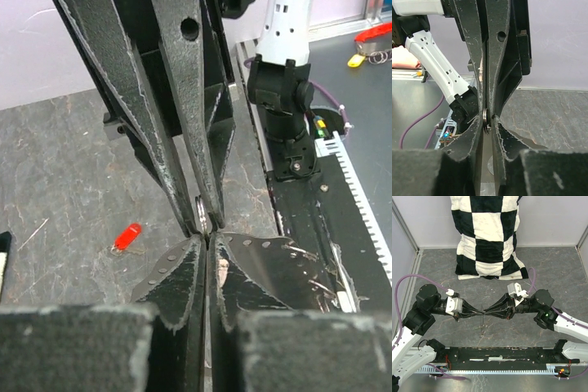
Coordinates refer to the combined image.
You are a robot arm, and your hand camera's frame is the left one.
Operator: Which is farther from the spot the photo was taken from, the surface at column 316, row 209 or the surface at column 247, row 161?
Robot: The surface at column 247, row 161.
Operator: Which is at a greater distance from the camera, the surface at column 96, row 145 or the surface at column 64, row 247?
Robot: The surface at column 96, row 145.
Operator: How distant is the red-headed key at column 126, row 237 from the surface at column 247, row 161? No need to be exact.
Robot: Around 23 cm.
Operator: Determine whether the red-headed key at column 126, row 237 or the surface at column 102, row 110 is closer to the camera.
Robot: The red-headed key at column 126, row 237.
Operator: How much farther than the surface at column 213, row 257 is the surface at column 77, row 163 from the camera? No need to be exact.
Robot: Around 55 cm.
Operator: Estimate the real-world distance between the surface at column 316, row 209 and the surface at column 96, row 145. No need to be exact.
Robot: Around 42 cm.
